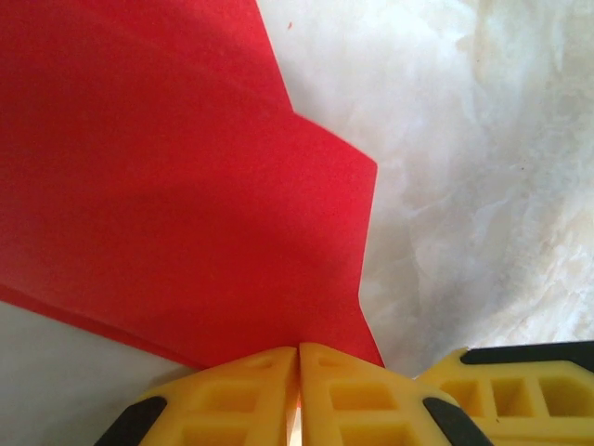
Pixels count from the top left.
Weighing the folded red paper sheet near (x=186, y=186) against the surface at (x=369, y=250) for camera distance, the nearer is the folded red paper sheet near (x=186, y=186).
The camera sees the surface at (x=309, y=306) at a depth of 8.8 cm.
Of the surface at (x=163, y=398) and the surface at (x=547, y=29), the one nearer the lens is the surface at (x=163, y=398).
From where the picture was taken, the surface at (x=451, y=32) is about 9.2 cm away.
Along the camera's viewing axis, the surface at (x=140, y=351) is 6.9 cm out.
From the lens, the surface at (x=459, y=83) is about 10.0 cm away.
